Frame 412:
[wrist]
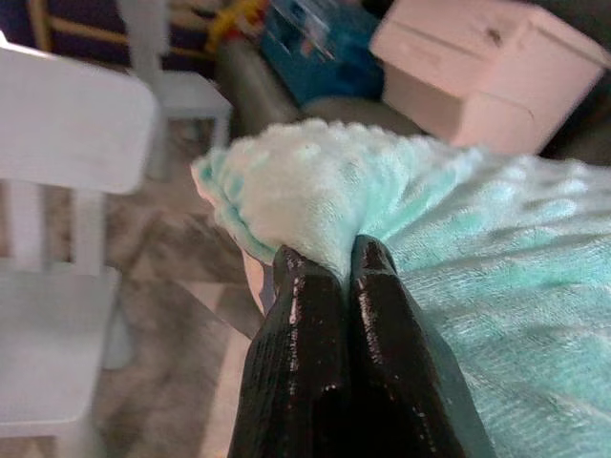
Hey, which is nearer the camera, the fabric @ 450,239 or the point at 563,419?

The point at 563,419

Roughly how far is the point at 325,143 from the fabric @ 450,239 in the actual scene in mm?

54 millimeters

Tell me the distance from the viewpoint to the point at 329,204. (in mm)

96 millimeters

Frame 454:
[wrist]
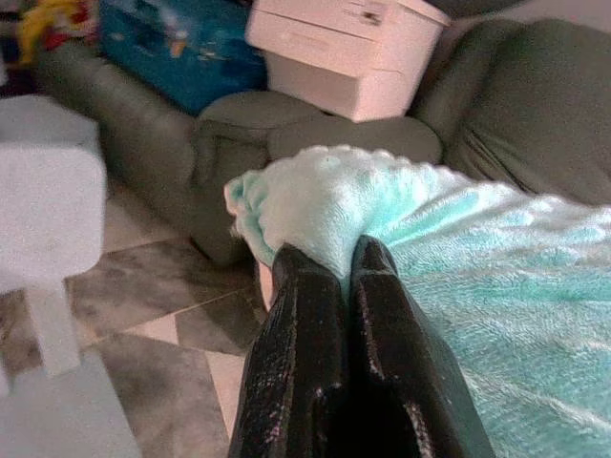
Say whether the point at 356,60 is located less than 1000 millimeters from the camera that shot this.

Yes

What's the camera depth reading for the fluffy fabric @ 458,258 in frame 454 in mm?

119 millimeters

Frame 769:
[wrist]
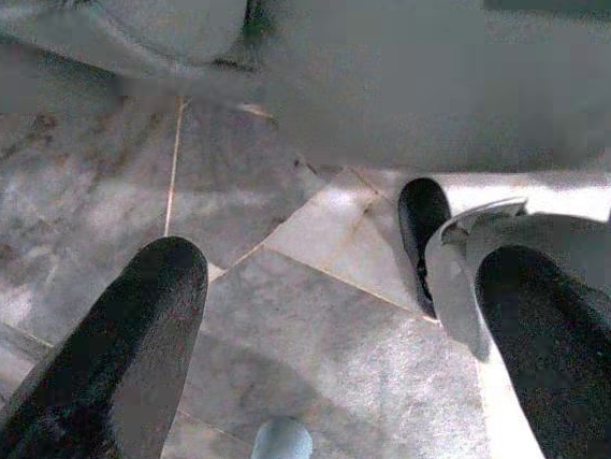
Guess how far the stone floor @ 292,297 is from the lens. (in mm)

643 millimeters

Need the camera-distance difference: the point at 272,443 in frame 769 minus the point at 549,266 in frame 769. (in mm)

523 millimeters

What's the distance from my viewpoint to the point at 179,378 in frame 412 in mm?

906 millimeters

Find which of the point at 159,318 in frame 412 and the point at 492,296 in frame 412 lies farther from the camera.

The point at 159,318 in frame 412

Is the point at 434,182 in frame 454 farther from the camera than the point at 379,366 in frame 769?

No

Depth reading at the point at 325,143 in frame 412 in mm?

140 millimeters

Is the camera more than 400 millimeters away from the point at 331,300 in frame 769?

Yes

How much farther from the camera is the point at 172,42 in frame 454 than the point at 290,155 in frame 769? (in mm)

399 millimeters

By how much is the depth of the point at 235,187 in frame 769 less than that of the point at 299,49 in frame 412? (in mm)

488 millimeters

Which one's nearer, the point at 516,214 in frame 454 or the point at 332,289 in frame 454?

The point at 332,289 in frame 454

